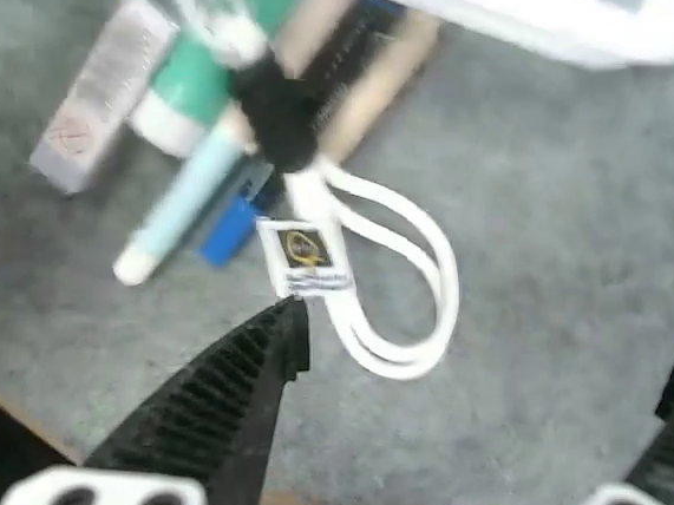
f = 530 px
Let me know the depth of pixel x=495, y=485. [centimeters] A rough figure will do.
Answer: Around 21cm.
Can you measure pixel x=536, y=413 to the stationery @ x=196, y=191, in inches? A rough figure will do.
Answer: The distance is about 6in.
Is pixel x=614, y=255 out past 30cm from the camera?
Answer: no
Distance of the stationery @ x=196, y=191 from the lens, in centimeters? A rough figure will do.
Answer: Its depth is about 17cm.
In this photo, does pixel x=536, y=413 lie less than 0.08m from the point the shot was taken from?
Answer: no
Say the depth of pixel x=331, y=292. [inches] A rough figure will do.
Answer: The camera is 7in from pixel x=331, y=292.
